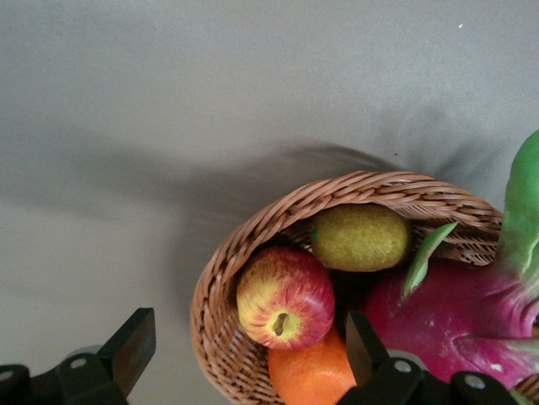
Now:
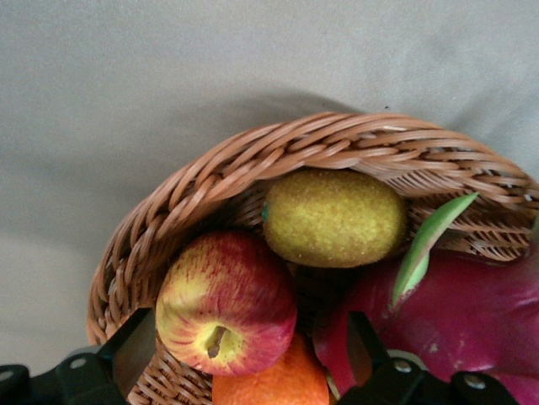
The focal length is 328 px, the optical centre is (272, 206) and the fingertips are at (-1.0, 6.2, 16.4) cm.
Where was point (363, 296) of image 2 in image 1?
[382, 291]
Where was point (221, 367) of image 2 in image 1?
[284, 343]
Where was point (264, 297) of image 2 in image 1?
[316, 292]
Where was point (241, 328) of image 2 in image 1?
[300, 314]
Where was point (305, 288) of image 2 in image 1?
[336, 288]
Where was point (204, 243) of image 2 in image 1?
[269, 255]
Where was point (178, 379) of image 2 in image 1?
[242, 357]
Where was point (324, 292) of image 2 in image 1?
[350, 290]
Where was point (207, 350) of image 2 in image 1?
[274, 331]
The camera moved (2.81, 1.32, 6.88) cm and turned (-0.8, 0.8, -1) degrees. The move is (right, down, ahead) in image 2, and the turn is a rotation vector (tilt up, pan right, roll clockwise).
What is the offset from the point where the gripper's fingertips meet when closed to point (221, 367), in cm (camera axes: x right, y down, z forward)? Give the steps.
In image 1: (284, 343)
Lens distortion: small
Without the rotation = (284, 343) rotated by (0.8, -0.8, 1) degrees = (277, 338)
Disparity in x = 277 - 221 = 56 px
Pixels from centre = 277 - 272 = 5 px
Depth = (focal length × move right - pixels from centre × move ahead) / disparity = (328 × 2.81 - 5 × 6.88) / 56 = (921.68 - 34.4) / 56 = 887.28 / 56 = 15.8 cm
Right of the camera = (x - centre x) × depth / focal length = (221 - 272) × 15.8 / 328 = -2.5 cm
Down from the camera = (y - centre y) × depth / focal length = (367 - 206) × 15.8 / 328 = 7.8 cm
From the fingertips = (right, down, depth) - fingertips = (-2.5, 7.8, 15.8) - (-1.0, 6.2, 16.4) = (-1.5, 1.6, -0.6) cm
Between the fingers? maybe
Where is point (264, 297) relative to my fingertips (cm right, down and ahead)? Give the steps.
In image 1: (316, 292)
Lens distortion: small
Without the rotation = (316, 292) rotated by (0.8, -0.8, 1) degrees = (310, 288)
Disparity in x = 310 - 264 = 46 px
Pixels from centre = 310 - 272 = 38 px
Depth = (focal length × move right - pixels from centre × move ahead) / disparity = (328 × 2.81 - 38 × 6.88) / 46 = (921.68 - 261.44) / 46 = 660.24 / 46 = 14.4 cm
Right of the camera = (x - centre x) × depth / focal length = (264 - 272) × 14.4 / 328 = -0.4 cm
Down from the camera = (y - centre y) × depth / focal length = (297 - 206) × 14.4 / 328 = 4.0 cm
From the fingertips = (right, down, depth) - fingertips = (-0.4, 4.0, 14.4) - (-1.0, 6.2, 16.4) = (0.6, -2.2, -2.0) cm
Between the fingers? no
